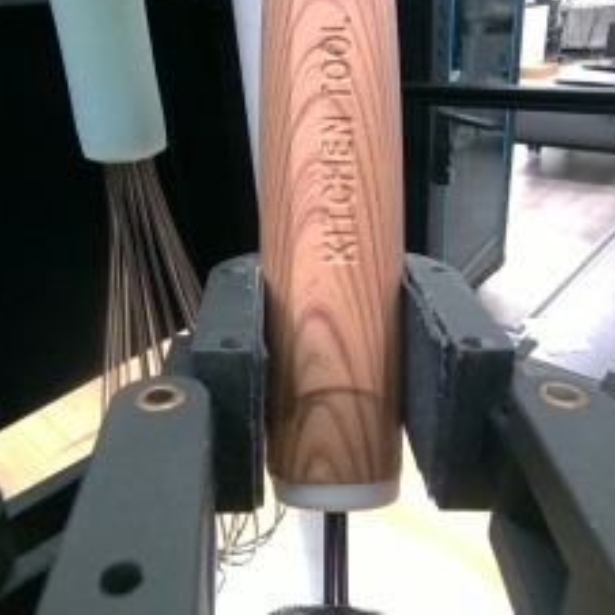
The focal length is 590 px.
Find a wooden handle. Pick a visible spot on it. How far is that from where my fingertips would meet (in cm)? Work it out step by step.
Where the fingertips would meet: at (341, 322), depth ≈ 11.2 cm
Wooden handle: at (330, 77), depth ≈ 9.4 cm
Forward = object depth − fingertip depth = 9.4 − 11.2 = -1.8 cm
Right of the fingertips ≈ -0.3 cm
Down from the fingertips ≈ -4.0 cm
Straight-line distance = √(forward² + right² + down²) = √((-1.8)² + (-0.3)² + (-4.0)²) = 4.4 cm
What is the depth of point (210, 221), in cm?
153.0
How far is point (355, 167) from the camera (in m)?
0.094
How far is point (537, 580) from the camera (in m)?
0.067
